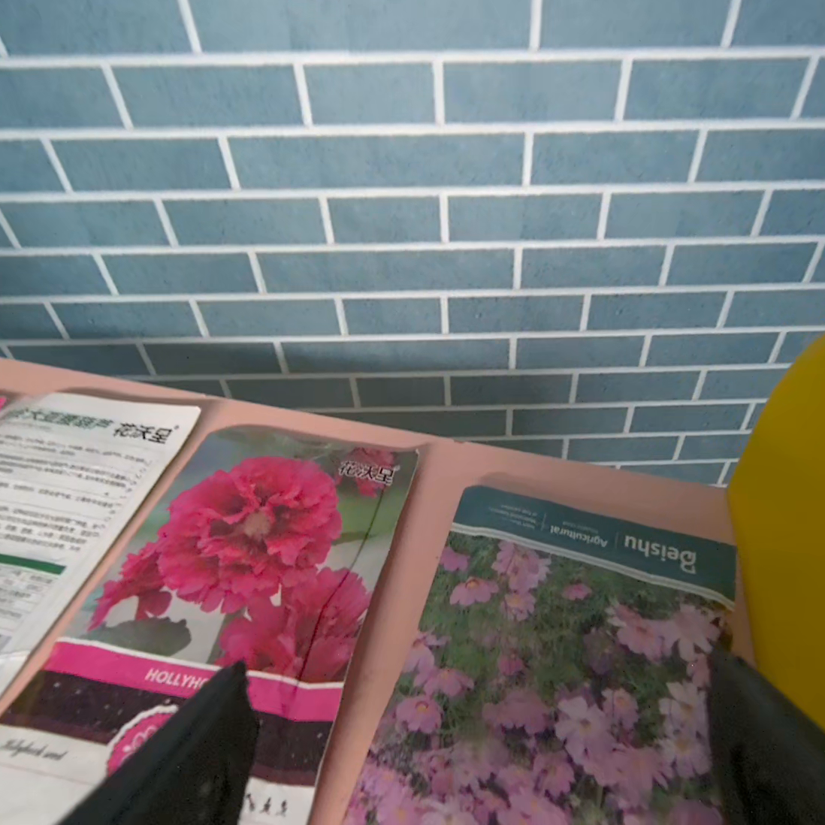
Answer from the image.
- How much space is there between your fingertips and the hollyhock bag at (268, 548)? Reply in plain English.
- Approximately 152 mm.
- How far is the fingertip position from the seed bag at (565, 627)? Reply in plain English.
- 114 mm away.
